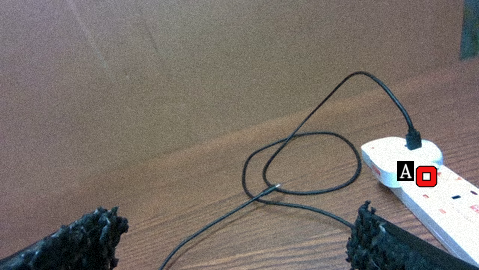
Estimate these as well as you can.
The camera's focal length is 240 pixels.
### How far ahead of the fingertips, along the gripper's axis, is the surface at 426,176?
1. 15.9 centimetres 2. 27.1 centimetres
1. 15.9 centimetres

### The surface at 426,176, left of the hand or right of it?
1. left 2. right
2. right

